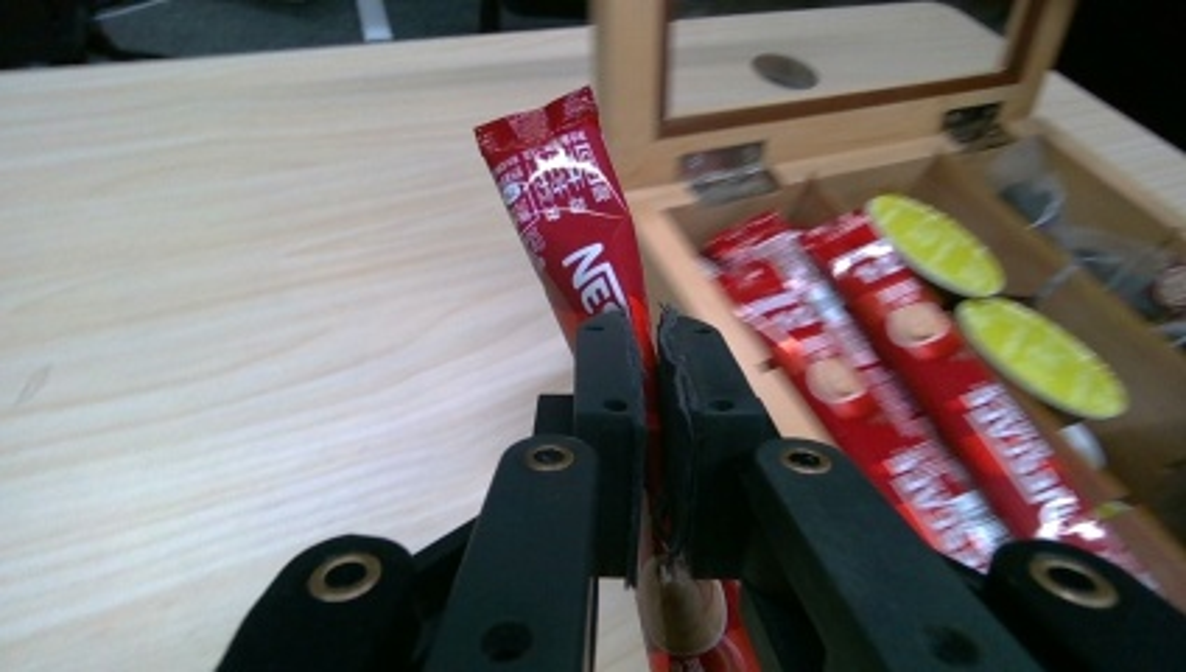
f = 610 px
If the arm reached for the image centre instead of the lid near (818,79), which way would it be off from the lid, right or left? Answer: left
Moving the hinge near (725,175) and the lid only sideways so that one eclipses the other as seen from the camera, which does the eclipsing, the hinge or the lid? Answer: the hinge
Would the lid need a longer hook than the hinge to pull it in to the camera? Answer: yes
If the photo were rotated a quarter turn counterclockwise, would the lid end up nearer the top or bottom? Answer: top
